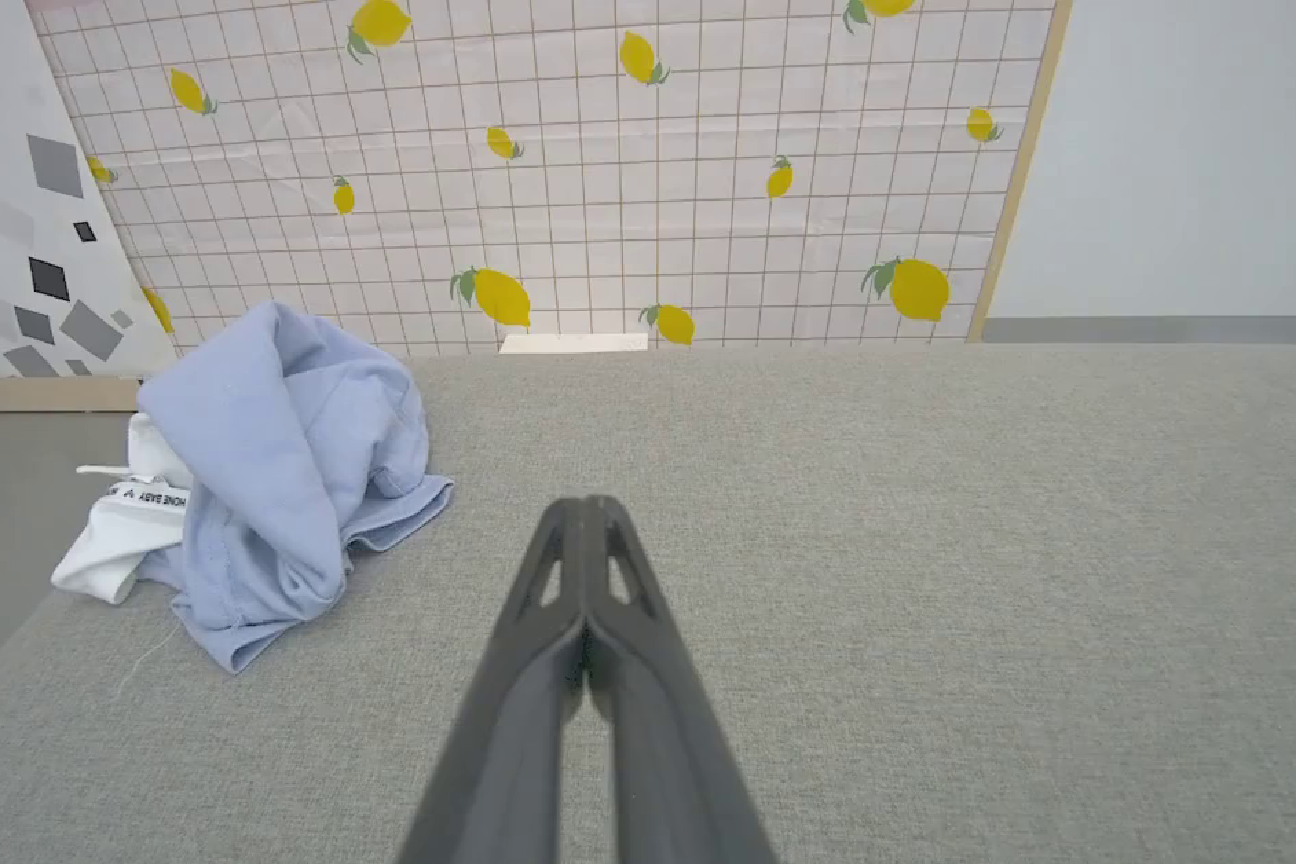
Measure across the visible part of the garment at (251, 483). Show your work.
Physical size ≈ 16.6 cm
Opposite edges: (142, 574), (399, 362)
Size in pixels = √((399 − 142)² + (574 − 362)²) = 333 px
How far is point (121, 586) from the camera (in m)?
0.32
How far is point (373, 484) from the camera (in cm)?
36.1
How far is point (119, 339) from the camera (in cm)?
111.1
